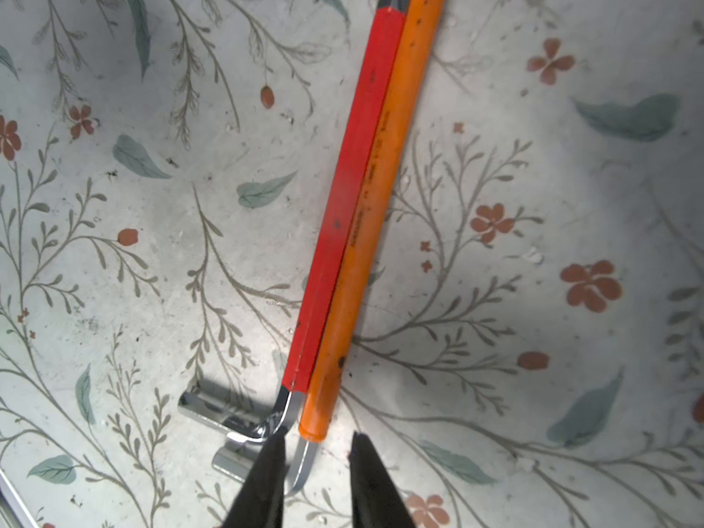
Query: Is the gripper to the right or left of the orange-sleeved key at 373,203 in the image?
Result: Left.
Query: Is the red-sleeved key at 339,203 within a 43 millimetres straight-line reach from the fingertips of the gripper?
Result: No.
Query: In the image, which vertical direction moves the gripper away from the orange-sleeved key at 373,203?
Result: Down.
